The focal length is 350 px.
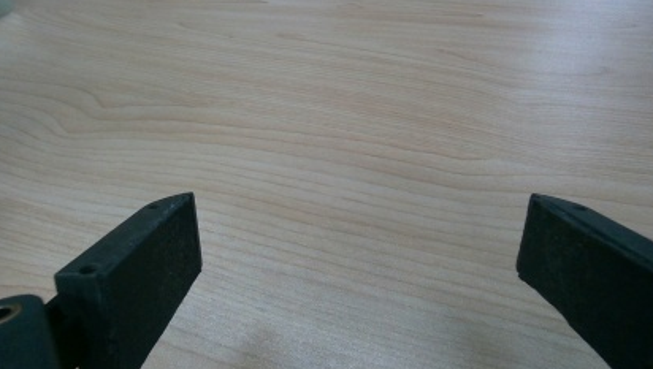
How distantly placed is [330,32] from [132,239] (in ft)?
0.738

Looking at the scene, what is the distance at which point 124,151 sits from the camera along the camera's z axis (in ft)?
0.597

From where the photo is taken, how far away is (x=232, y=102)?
0.204 metres

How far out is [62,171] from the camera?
6.89 inches

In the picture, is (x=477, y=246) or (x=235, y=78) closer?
(x=477, y=246)

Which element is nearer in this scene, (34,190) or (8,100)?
(34,190)

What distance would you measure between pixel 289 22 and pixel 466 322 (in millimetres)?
241

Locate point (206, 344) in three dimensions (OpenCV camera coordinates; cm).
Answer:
(-4.0, 5.4, 11.6)

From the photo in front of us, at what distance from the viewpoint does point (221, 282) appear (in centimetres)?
13.0

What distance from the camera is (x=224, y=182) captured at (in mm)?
163

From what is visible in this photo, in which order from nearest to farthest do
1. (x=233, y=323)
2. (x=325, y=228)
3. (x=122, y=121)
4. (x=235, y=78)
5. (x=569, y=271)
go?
1. (x=569, y=271)
2. (x=233, y=323)
3. (x=325, y=228)
4. (x=122, y=121)
5. (x=235, y=78)

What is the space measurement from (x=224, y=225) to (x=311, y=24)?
0.184m

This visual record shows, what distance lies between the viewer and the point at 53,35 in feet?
0.925

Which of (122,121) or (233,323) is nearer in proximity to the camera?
(233,323)

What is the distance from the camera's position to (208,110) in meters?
0.200

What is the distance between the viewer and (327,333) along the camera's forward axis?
116 millimetres

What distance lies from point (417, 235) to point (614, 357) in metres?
0.075

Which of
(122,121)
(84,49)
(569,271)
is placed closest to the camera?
(569,271)

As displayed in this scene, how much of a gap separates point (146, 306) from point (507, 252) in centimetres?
12.1

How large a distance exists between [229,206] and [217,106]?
76 mm

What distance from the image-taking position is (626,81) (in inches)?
7.53

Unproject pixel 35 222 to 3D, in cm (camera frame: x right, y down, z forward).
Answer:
(-13.1, 1.7, 15.5)

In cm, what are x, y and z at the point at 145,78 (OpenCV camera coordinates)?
(-12.1, -7.1, 22.8)
